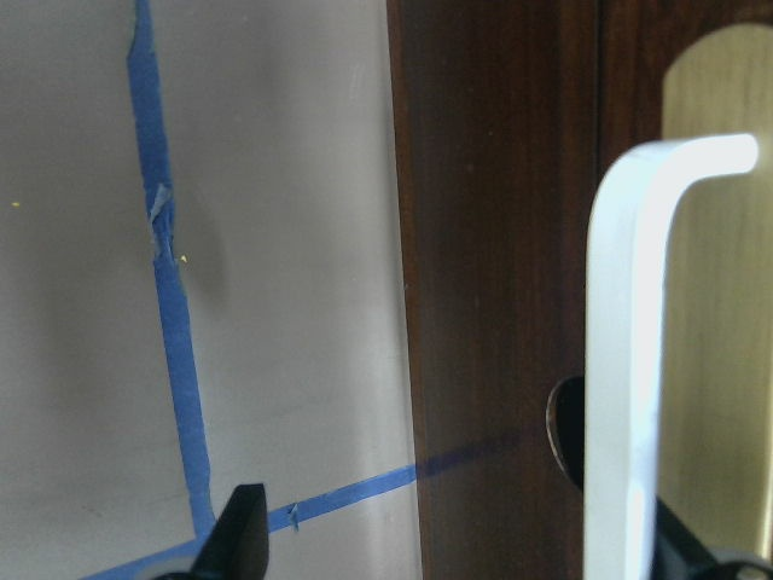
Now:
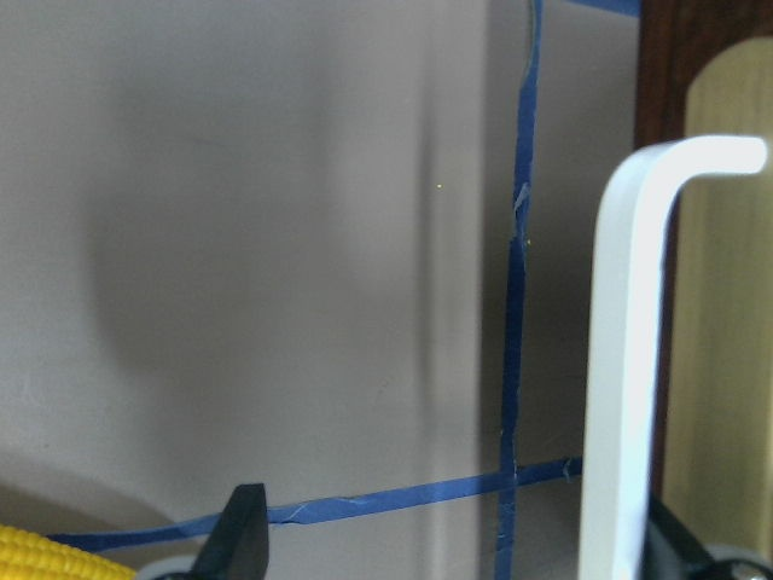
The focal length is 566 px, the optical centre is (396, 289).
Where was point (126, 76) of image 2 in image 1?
out of view
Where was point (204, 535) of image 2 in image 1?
out of view
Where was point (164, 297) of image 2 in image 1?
out of view
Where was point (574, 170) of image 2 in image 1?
[238, 159]
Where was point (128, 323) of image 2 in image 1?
out of view
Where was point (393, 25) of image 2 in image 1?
out of view
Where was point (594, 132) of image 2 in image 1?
[260, 106]
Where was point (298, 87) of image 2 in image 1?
out of view
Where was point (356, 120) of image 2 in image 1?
out of view
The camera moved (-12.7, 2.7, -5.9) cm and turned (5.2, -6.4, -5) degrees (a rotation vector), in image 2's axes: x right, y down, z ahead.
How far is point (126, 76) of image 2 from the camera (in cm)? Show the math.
Match in image 1: out of view, so can't triangulate
Depth ≈ 21.4 cm
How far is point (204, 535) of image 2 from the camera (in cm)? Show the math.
Match in image 1: out of view, so can't triangulate
Depth ≈ 25.3 cm
